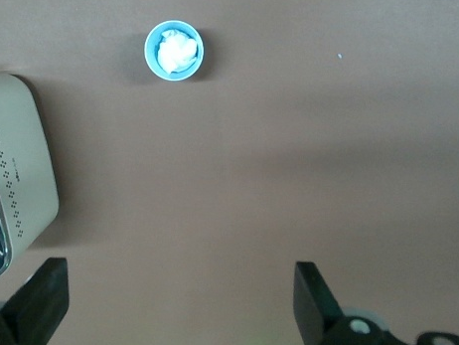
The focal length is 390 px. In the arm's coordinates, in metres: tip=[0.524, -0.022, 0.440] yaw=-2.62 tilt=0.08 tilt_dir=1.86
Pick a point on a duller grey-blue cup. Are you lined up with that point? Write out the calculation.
Duller grey-blue cup: at (174, 51)
Where the gripper would land: (204, 128)
Gap right in the picture: about -0.039 m
Gap up in the picture: about 0.117 m
Picture right, in the arm's axes = (cos(yaw), sin(yaw)) = (cos(-2.62), sin(-2.62)) = (-0.867, -0.498)
Picture up, in the arm's axes = (-sin(yaw), cos(yaw)) = (0.498, -0.867)
Move = gap right * picture right + gap up * picture up = -0.039 * (-0.867, -0.498) + 0.117 * (0.498, -0.867) = (0.092, -0.082) m
Target = tip + move = (0.524, -0.022) + (0.092, -0.082) = (0.616, -0.104) m
Length of the move = sqrt(0.092^2 + (-0.082)^2) = 0.123 m
Lined up (within 0.02 m)? 0.123 >= 0.02, so no
